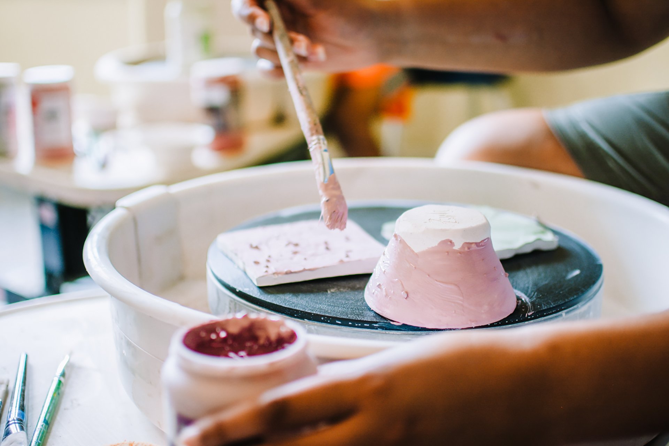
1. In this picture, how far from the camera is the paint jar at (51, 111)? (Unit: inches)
roughly 41.7 inches
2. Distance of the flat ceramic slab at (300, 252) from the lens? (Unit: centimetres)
roughly 74.0 centimetres
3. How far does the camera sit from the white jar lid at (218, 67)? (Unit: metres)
roughly 1.120 metres
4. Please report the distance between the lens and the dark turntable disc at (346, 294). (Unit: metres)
roughly 0.701 metres
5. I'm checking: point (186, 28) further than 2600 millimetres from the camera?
no
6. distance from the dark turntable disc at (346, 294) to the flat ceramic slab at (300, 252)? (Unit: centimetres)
roughly 6.5 centimetres
